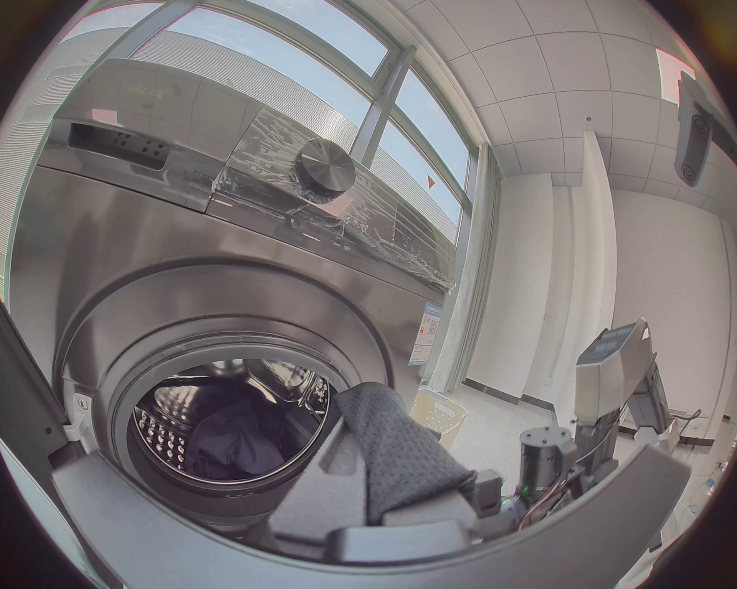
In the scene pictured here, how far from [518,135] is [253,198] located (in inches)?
112.68

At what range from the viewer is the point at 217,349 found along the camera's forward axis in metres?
0.14

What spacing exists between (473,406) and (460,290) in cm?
108.0

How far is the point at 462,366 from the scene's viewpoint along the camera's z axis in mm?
1910

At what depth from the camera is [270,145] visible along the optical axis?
13.6cm

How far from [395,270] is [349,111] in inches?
51.42

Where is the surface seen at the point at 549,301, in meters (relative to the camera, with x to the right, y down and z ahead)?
(2.010, 0.088, 1.736)

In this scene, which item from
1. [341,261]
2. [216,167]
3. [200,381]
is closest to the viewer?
[216,167]

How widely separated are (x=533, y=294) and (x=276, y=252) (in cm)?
250.3

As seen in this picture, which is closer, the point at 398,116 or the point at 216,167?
the point at 216,167

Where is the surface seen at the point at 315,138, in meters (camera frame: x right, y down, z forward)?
(-0.049, -0.144, 0.153)

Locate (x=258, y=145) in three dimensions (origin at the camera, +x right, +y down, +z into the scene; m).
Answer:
(-0.091, -0.124, 0.129)

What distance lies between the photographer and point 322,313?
212mm

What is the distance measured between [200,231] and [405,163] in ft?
5.00

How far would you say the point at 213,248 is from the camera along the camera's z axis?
0.13 m

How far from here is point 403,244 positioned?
0.822 feet

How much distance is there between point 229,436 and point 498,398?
243.4cm

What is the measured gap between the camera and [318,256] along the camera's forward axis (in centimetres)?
18.7

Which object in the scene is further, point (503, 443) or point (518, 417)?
point (518, 417)

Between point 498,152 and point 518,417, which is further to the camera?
point 498,152

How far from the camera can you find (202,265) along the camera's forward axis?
13.0 centimetres

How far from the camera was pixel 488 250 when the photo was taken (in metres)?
1.98

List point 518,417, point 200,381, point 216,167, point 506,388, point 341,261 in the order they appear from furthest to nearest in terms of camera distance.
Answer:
point 506,388 → point 518,417 → point 200,381 → point 341,261 → point 216,167
